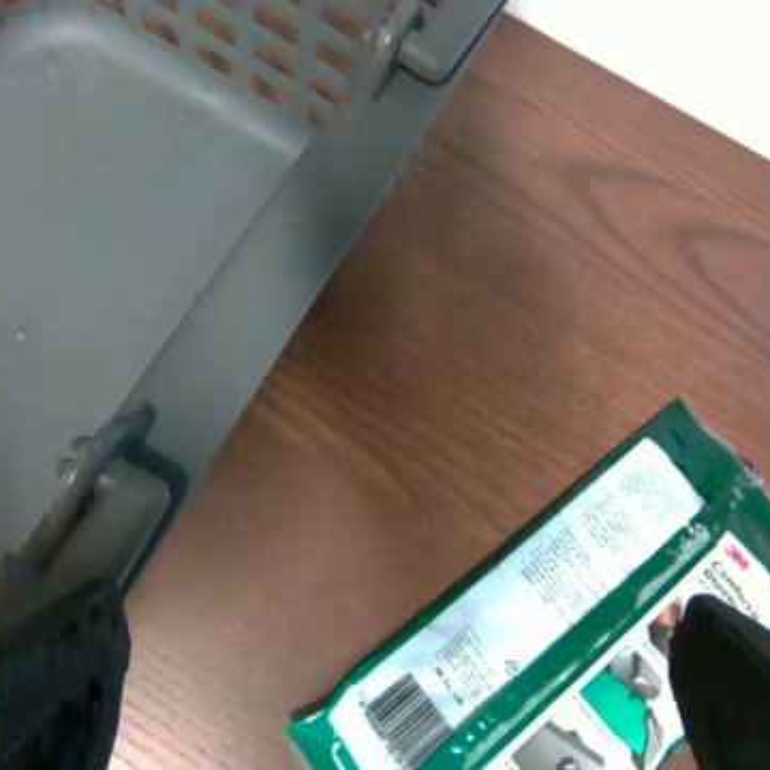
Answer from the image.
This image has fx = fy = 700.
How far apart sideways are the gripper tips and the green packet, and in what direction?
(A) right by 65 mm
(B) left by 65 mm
(A) right by 65 mm

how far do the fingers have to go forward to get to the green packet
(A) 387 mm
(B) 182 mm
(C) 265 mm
(B) 182 mm

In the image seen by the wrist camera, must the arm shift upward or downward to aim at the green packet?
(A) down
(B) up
(A) down

